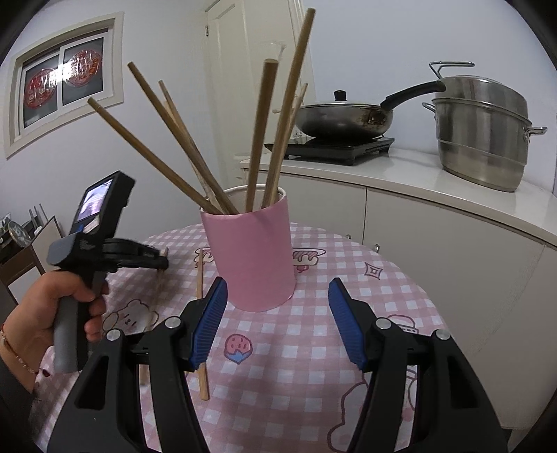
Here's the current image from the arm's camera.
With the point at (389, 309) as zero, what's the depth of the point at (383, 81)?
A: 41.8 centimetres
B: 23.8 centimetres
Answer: A
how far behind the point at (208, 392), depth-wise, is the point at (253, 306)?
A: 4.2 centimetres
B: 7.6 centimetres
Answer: B
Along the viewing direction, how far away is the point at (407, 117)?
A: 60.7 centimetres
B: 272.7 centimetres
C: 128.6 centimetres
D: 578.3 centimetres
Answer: A
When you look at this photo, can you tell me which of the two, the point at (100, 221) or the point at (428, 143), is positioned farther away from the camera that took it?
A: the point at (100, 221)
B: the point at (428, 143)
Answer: B
